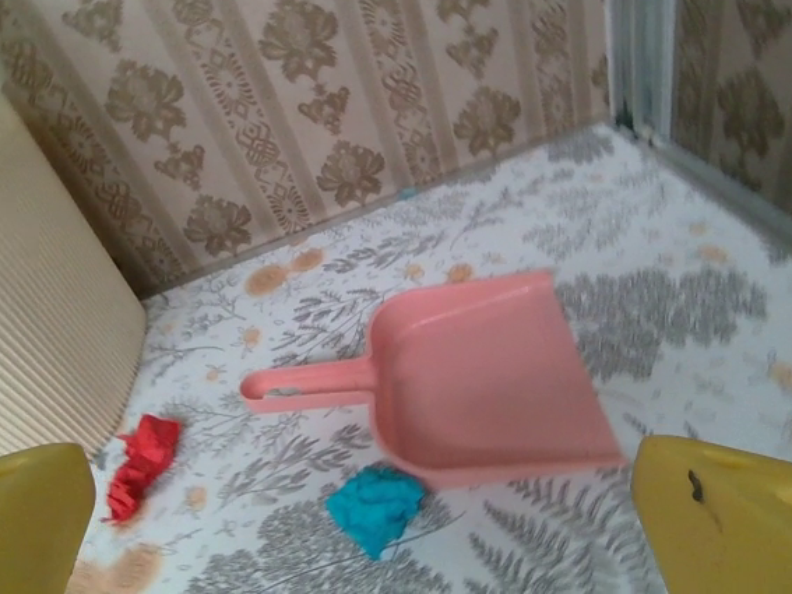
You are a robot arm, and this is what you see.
Q1. If a divider were set up midway between the blue scrap at (376, 508) and the red scrap at (145, 460), which compartment would the red scrap at (145, 460) end up in, from the camera's view: right or left?
A) right B) left
A1. B

Q2. From the camera's view, to catch the blue scrap at (376, 508) before it topples sideways into the red scrap at (145, 460), put the support on its left or right side?
A) left B) right
A2. A

